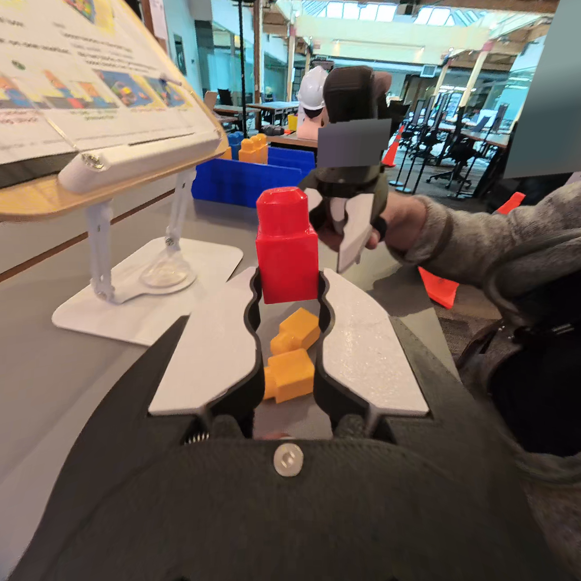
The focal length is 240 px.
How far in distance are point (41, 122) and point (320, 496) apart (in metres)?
0.27

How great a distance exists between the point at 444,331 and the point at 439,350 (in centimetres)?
136.9

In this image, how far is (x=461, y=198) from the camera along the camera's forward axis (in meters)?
3.71

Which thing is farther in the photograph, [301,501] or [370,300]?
[370,300]

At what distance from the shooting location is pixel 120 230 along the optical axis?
0.46 metres

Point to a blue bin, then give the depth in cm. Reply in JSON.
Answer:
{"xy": [239, 182], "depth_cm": 55.5}

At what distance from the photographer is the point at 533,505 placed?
198 millimetres

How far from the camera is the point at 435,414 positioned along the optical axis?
0.06 metres

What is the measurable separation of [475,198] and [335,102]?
184.92 inches

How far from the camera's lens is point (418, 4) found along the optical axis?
15.636ft

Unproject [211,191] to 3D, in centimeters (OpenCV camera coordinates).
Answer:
(-18.9, -23.8, 58.5)

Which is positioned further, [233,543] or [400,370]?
[400,370]

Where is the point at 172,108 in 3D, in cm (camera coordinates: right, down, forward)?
(-14.2, -21.8, 29.3)

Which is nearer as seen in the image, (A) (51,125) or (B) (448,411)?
(B) (448,411)

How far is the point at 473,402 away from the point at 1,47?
334 mm

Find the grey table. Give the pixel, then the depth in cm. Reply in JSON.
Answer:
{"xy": [47, 361], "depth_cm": 24.0}

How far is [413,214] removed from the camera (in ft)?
1.05

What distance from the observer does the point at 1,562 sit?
0.463 feet

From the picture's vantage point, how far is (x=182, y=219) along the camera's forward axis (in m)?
0.37

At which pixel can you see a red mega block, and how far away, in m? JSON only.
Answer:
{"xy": [287, 248], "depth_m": 0.121}

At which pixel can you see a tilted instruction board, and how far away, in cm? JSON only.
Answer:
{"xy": [94, 94], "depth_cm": 21.3}
